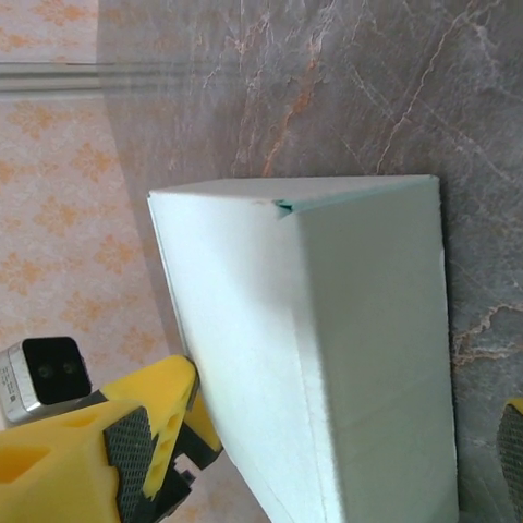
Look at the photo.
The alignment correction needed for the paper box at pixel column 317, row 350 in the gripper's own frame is 0.1 cm left and 1.3 cm up.
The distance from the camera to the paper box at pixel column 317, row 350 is 9.5 cm.
